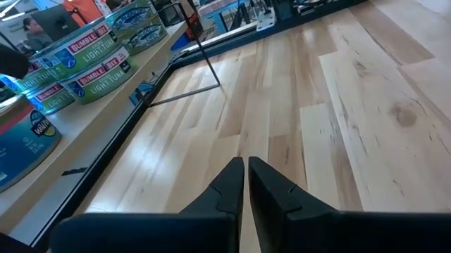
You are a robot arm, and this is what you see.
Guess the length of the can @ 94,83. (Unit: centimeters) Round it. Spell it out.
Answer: seven centimetres
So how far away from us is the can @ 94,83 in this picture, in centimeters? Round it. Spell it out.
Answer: twenty-four centimetres
